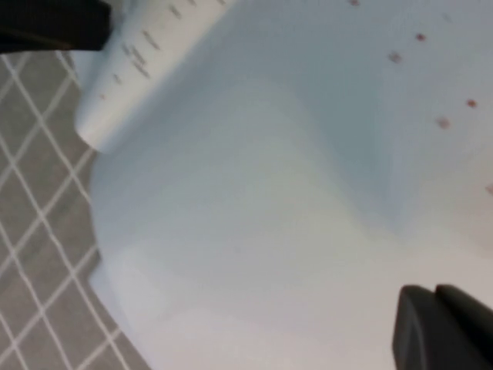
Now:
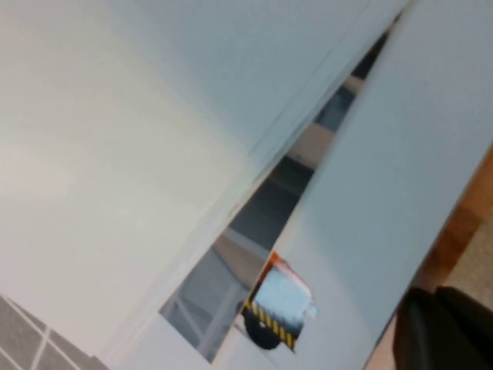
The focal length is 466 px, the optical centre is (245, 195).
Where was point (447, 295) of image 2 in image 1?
on the gripper
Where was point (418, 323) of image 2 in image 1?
on the gripper
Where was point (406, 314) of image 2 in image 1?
on the gripper
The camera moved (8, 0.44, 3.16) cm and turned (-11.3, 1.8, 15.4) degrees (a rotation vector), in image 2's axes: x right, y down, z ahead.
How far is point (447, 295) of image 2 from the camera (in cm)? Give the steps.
Match in image 1: it moves with the camera, so can't triangulate
Estimated depth ≈ 10.8 cm
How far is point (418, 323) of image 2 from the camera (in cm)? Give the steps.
Match in image 1: it moves with the camera, so can't triangulate
Estimated depth ≈ 9.8 cm
